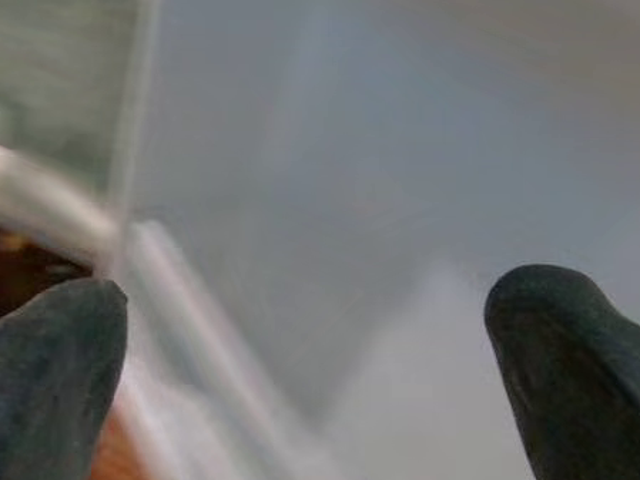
> What distance is point (582,369) from the camera at? Answer in inches.
3.0 inches.
> Checking: how far is point (583,470) from my camera right now? Answer in inches.
3.1 inches.
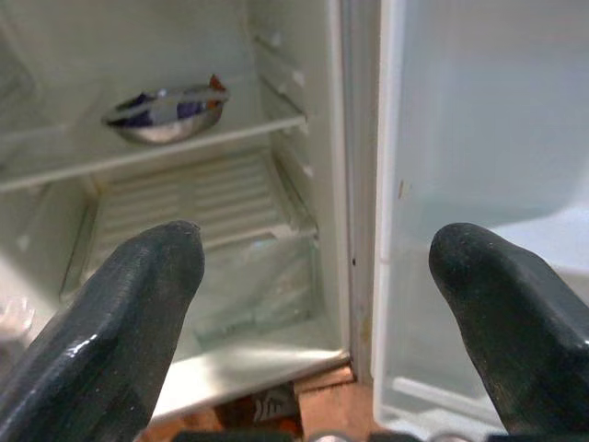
> What distance is point (467,53) from the camera at? Answer in inches.
11.1 inches.
> Checking: how far is the metal bowl near (165,110) from my camera right now? Answer in inches.
18.8 inches.
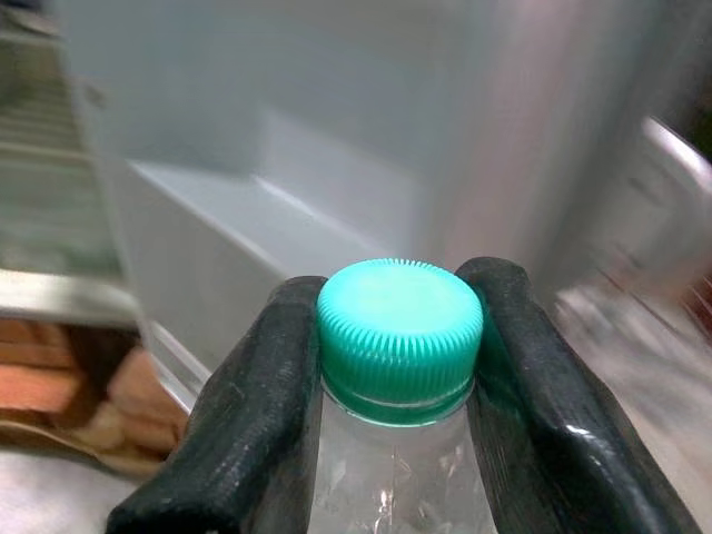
> What distance is point (413,203) from the camera at? Answer in inches.
11.4 inches.
> Checking: how far is point (97,402) from my camera right now? Answer in inches.
35.3 inches.
